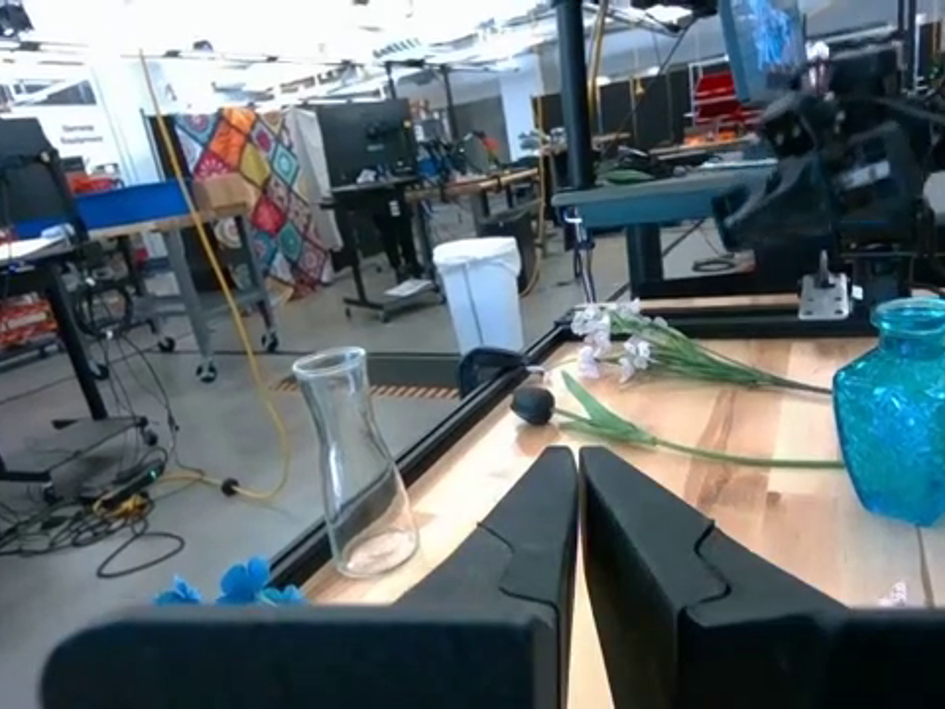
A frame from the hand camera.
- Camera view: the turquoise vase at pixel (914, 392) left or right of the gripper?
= right
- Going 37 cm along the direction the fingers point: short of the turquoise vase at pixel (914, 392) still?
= nope
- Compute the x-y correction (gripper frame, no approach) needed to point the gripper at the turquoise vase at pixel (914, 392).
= 20.9 cm right; 8.2 cm down
